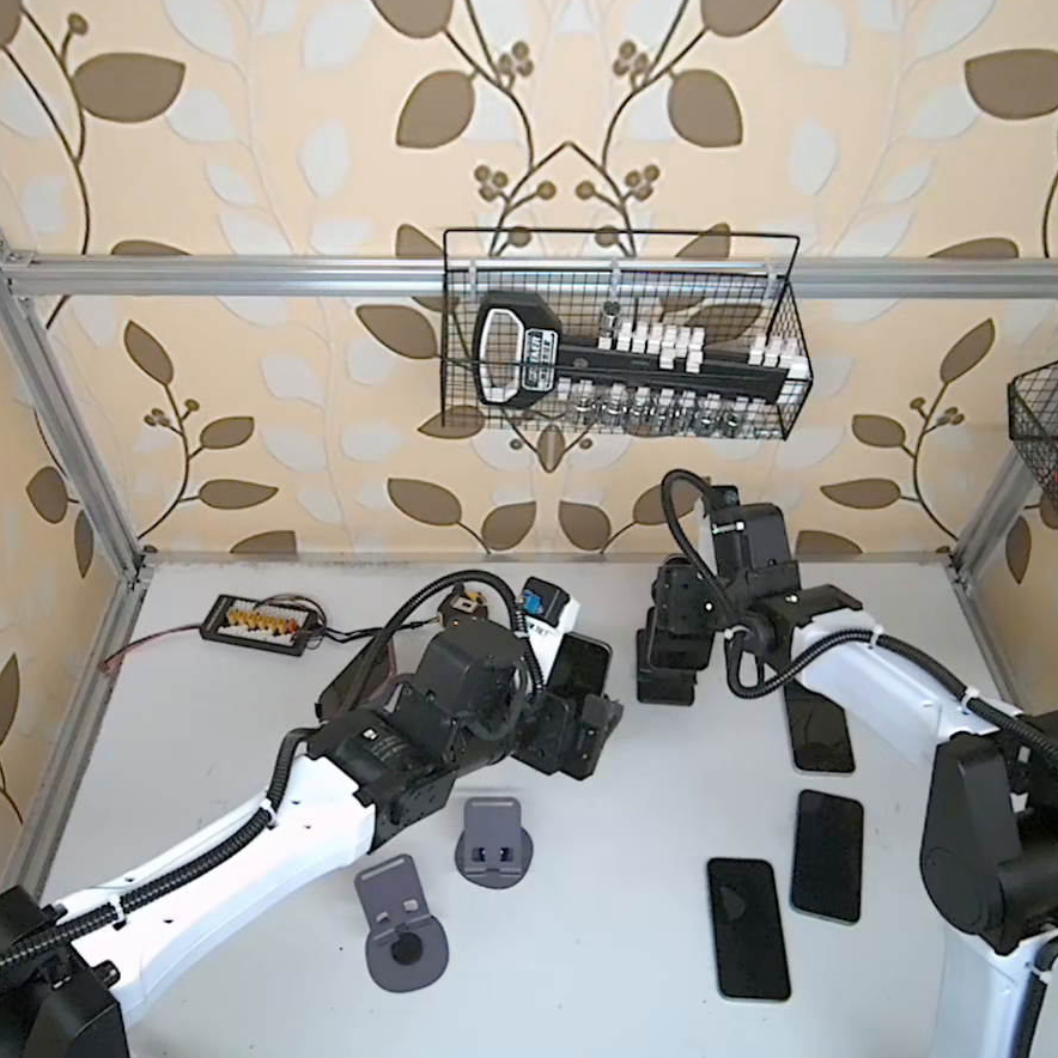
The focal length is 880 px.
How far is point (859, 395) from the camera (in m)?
1.064
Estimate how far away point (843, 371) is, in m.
1.042
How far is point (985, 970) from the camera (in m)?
0.565
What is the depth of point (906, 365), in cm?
103.2
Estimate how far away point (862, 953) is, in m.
0.887
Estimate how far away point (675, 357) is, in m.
0.836
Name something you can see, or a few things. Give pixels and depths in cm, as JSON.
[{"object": "black phone tilted right", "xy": [826, 851], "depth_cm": 93.1}, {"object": "black phone", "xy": [752, 960], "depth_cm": 86.9}, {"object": "grey round stand", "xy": [493, 850], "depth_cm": 90.2}, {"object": "dark round stand", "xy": [406, 947], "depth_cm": 87.6}, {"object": "black phone rear upright", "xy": [657, 620], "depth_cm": 92.1}, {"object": "black power adapter board", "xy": [284, 622], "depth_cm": 113.5}]
